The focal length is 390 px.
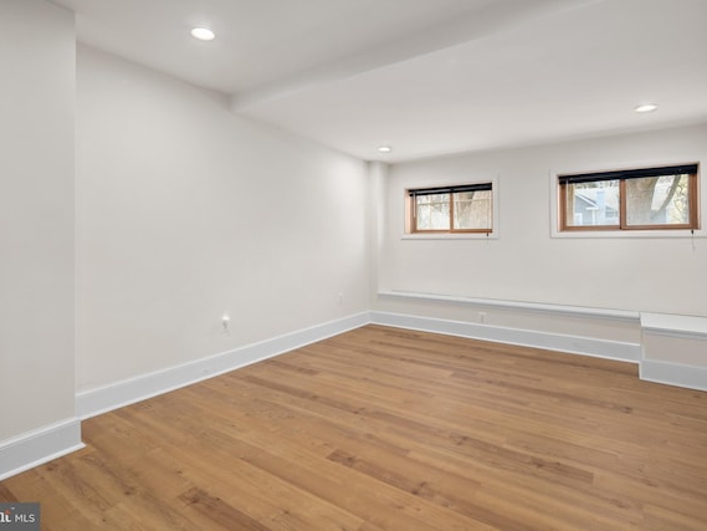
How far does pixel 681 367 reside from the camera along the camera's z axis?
3.23 m

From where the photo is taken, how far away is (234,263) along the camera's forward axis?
11.9 ft

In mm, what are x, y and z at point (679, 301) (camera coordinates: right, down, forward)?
(3260, 362, 3907)

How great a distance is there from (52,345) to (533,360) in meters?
3.95

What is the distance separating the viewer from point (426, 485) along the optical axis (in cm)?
188

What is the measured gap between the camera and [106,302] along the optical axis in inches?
106

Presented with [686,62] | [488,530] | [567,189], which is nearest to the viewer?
[488,530]

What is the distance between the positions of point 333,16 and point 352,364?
284 centimetres

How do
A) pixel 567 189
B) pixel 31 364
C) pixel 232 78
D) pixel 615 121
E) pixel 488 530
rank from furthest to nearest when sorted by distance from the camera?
1. pixel 567 189
2. pixel 615 121
3. pixel 232 78
4. pixel 31 364
5. pixel 488 530

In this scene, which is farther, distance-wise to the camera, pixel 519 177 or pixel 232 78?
pixel 519 177

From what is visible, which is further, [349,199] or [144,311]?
[349,199]

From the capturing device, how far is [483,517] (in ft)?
5.45

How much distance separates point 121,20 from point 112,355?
2152 millimetres

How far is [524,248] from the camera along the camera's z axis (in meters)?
4.71

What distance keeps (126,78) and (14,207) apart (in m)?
1.30

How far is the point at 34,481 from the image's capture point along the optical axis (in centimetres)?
190

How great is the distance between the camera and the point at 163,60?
2.79 meters

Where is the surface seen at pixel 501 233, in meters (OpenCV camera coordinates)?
(1.85, -0.40, 4.86)

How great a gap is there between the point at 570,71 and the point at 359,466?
286cm

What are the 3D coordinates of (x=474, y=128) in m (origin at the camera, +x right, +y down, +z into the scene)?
(1.23, -1.40, 3.98)

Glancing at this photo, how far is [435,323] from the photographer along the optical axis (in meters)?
5.09

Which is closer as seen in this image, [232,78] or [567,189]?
[232,78]

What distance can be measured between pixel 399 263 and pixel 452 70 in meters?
3.32
